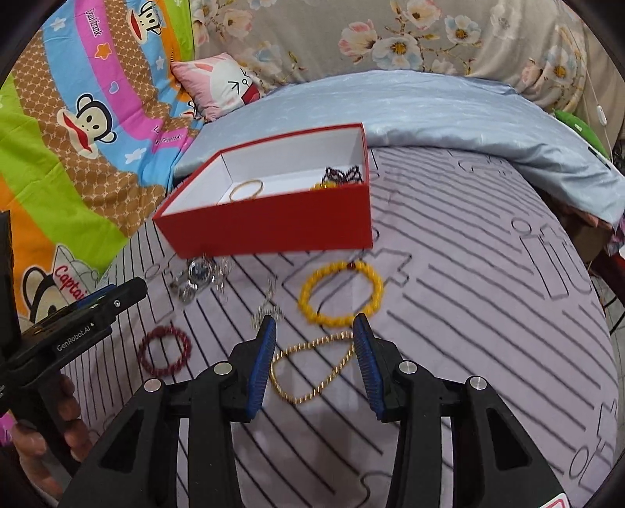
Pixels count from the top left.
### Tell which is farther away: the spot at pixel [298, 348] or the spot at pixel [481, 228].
spot at pixel [481, 228]

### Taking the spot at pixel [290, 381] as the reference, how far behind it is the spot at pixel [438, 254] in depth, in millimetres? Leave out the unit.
41

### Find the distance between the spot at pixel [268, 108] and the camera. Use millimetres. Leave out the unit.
661

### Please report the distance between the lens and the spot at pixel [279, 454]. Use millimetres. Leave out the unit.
115

